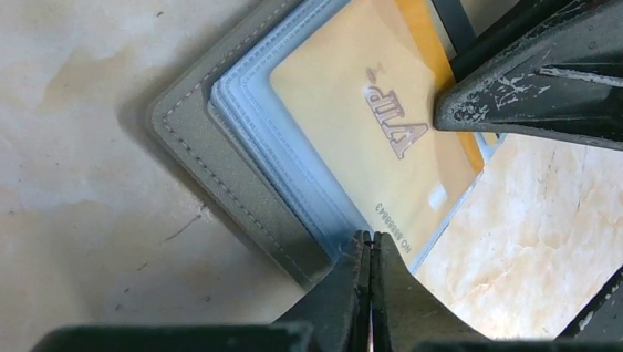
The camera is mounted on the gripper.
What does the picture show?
Dark gripper fingers are close to a yellowish card in a light blue stitched holder, with a grey stitched item beneath it on a pale, marbled surface.
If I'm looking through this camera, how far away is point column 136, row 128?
About 11.7 cm.
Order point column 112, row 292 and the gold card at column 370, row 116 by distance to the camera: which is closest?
Point column 112, row 292.
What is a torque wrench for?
It tightens a bolt or nut to a set amount of torque.
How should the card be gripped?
Hold it gently by its edges so it doesn't bend or get scratched.
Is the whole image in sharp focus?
No, the nearest gripper parts are blurry.
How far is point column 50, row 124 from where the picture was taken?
About 10.7 cm.
